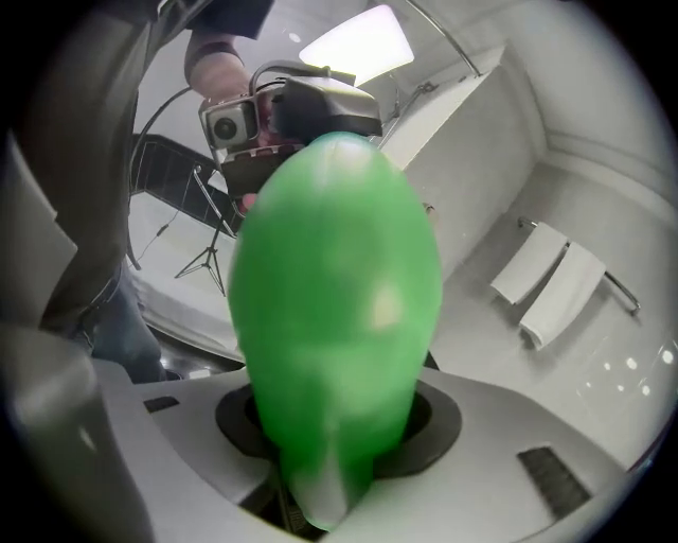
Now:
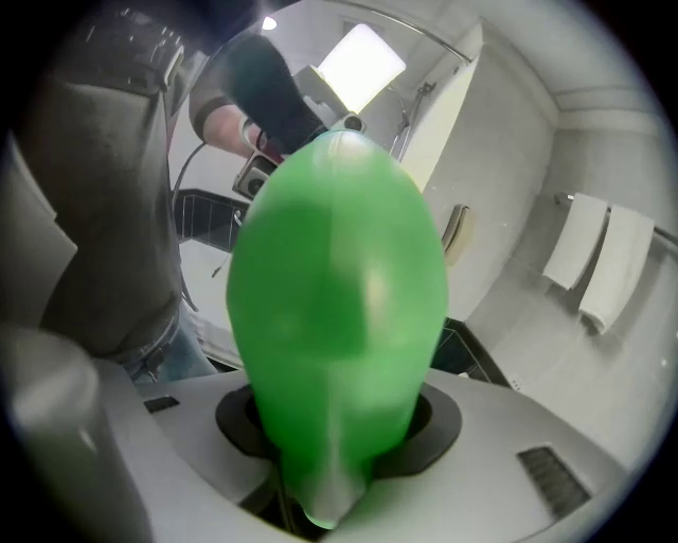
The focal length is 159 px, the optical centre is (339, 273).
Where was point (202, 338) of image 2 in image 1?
[143, 304]
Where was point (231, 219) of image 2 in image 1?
[190, 174]
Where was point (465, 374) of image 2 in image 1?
hidden
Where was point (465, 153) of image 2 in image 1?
[444, 157]
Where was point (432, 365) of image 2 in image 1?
hidden
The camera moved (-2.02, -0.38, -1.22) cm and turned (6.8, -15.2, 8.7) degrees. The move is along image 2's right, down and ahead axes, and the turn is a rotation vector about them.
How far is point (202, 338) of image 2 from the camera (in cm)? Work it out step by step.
Same point in image 1: (143, 304)
Lens distortion: too large to triangulate
Estimated depth ≈ 80.6 cm
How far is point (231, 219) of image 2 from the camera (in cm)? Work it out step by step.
Same point in image 1: (190, 174)
Lens distortion: too large to triangulate
Estimated depth ≈ 118.6 cm
